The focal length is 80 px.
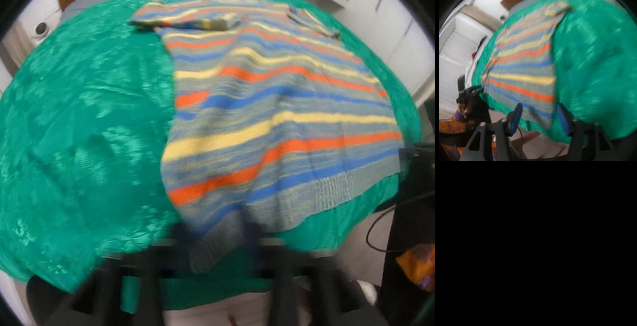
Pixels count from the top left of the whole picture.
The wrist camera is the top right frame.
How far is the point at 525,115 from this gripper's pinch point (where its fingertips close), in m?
0.03

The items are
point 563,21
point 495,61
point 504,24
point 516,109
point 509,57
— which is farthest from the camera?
point 504,24

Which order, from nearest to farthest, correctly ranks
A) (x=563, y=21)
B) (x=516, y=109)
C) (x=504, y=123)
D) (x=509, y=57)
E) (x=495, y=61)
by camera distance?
(x=504, y=123) < (x=516, y=109) < (x=563, y=21) < (x=509, y=57) < (x=495, y=61)

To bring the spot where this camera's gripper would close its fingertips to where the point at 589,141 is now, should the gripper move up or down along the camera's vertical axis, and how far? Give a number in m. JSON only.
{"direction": "down", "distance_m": 0.018}

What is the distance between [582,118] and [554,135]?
55mm

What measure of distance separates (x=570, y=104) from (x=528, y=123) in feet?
0.29

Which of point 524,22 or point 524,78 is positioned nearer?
point 524,78

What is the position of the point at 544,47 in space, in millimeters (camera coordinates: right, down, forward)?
(10, -68, 129)

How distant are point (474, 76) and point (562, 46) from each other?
2.505 feet

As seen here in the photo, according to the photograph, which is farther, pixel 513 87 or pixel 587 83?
pixel 513 87

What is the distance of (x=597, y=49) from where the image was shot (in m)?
0.07

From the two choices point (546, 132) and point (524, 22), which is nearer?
point (546, 132)

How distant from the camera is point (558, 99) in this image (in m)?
0.11

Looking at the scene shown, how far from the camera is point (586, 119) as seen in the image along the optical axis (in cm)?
7.7

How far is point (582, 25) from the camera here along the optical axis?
0.309ft

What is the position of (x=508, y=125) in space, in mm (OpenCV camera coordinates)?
(-32, 42, 67)

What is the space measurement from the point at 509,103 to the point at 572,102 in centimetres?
13.2

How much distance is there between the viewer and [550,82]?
0.11 metres

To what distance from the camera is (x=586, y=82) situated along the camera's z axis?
84 mm

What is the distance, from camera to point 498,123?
0.212ft

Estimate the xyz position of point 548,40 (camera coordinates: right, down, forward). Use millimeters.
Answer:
(18, -84, 127)

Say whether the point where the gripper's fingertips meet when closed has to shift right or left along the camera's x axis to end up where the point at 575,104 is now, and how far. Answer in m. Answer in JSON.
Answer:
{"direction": "right", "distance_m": 0.047}

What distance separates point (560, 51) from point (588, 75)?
5.8cm

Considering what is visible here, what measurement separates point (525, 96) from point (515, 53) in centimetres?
11.8

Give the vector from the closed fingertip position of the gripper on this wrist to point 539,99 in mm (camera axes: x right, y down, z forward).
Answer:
(-1, -13, -9)

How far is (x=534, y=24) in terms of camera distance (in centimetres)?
18.0

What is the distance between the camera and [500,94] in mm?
187
